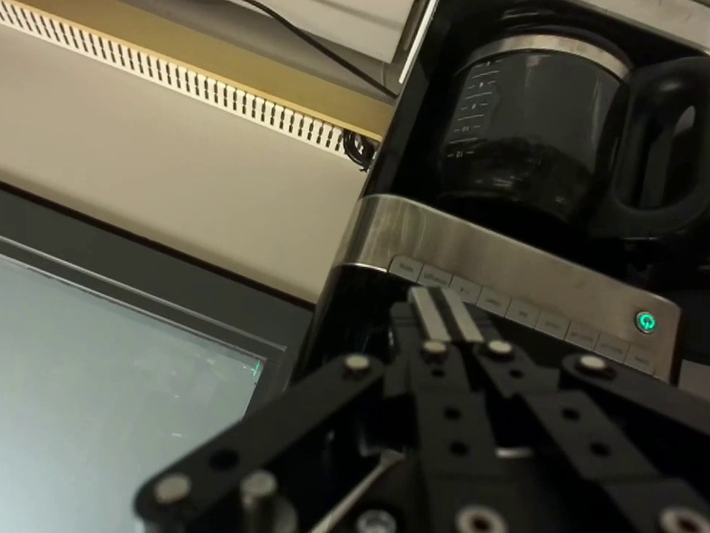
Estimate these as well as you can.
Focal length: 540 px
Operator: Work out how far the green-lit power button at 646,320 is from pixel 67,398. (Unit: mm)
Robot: 567 millimeters
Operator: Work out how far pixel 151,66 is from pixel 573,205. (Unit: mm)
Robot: 548 millimeters
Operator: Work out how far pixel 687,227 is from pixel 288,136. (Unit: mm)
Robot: 488 millimeters
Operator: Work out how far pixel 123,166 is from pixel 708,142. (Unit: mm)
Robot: 579 millimeters
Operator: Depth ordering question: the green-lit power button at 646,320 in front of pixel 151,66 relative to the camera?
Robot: yes
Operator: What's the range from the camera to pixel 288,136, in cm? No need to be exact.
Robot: 69 centimeters
